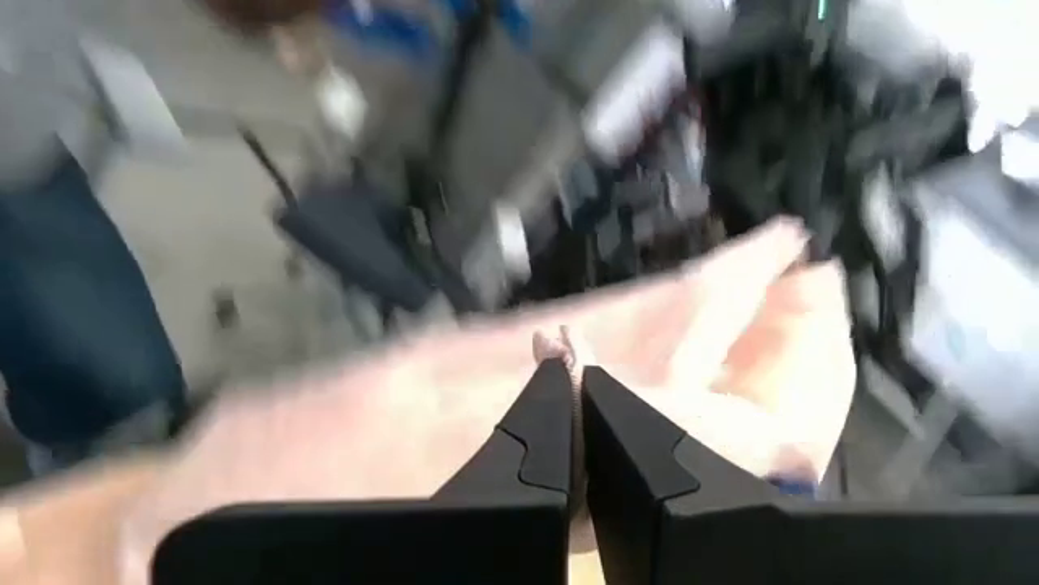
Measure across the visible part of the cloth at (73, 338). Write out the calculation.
Actual size ~ 34.4 cm
Edges: (13, 192), (110, 428)
Size in pixels = sqrt((110 - 13)**2 + (428 - 192)**2) = 255 px
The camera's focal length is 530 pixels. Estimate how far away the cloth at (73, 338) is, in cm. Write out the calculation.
Depth = focal length * actual size / size in pixels = 530 * 34.4 / 255 = 71.5 cm
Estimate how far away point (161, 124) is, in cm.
85.0
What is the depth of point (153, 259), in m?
1.610
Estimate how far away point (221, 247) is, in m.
1.817
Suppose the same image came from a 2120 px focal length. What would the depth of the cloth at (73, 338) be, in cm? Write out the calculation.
Depth = focal length * actual size / size in pixels = 2120 * 34.4 / 255 = 286.0 cm
